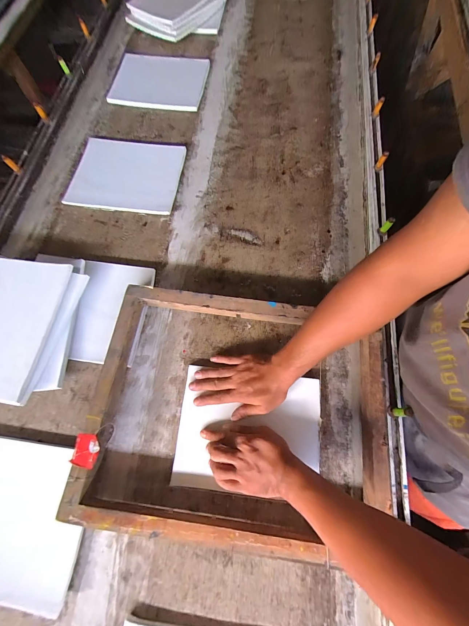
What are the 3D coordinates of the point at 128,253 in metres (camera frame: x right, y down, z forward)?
(-0.244, -0.135, 0.599)

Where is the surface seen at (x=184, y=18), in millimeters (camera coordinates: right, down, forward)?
(-147, -870, 773)

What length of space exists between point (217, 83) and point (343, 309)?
31.08 inches

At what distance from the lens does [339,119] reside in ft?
2.333

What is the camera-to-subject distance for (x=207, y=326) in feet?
1.793

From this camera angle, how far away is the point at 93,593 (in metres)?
0.397

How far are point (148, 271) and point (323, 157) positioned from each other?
53.3 cm

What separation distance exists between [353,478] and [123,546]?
394 mm

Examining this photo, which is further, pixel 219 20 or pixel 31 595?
pixel 219 20

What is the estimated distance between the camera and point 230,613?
392 millimetres

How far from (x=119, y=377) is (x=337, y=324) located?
0.384m

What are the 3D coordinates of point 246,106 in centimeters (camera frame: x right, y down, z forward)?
(3.4, -58.6, 74.1)

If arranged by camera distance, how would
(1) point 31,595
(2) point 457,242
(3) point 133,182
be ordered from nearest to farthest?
(2) point 457,242 → (1) point 31,595 → (3) point 133,182

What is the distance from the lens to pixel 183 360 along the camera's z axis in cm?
52.4

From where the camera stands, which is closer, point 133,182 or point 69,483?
point 69,483

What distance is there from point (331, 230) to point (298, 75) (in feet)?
1.668

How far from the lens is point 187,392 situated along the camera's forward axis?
1.620ft

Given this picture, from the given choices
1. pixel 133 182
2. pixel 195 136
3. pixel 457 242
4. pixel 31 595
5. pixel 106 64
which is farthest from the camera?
pixel 106 64

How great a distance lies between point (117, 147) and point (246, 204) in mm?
362

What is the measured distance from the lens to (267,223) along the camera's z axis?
62.5 centimetres

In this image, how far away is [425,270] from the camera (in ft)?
0.997

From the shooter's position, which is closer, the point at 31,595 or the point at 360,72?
the point at 31,595

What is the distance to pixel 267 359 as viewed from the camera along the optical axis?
486 mm
